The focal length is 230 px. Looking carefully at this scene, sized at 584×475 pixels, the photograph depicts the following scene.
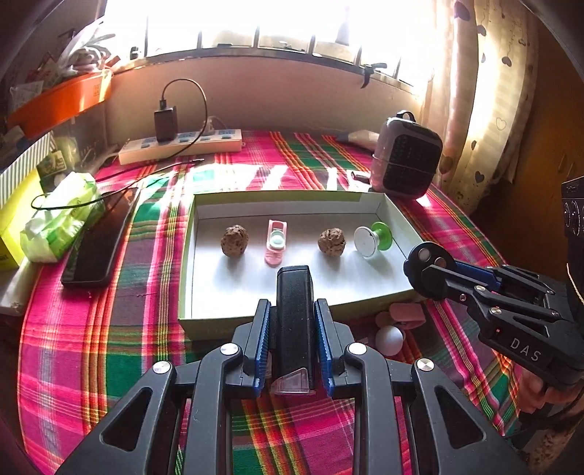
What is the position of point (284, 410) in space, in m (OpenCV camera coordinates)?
(-0.005, 0.112, 0.127)

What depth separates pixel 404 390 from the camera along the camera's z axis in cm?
6.1

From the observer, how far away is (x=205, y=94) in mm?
421

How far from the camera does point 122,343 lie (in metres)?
0.134

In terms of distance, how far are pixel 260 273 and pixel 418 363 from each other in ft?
0.528

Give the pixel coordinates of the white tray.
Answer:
(189, 256)

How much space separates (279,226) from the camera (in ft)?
0.751

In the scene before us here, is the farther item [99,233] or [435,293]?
[99,233]

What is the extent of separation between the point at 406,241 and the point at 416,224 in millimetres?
89

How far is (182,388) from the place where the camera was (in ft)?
0.199

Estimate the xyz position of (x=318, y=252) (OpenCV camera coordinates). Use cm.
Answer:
(2.8, 0.4, 23.4)

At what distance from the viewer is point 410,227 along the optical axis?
9.34 inches

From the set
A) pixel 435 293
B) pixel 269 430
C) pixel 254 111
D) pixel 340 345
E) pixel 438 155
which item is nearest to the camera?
pixel 340 345

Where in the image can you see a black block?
(294, 317)

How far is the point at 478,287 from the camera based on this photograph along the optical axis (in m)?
0.104

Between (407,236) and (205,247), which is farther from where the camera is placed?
(407,236)

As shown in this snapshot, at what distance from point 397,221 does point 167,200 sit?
0.984 feet

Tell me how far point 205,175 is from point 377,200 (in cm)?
25.4

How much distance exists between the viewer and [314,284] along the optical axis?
0.675 feet
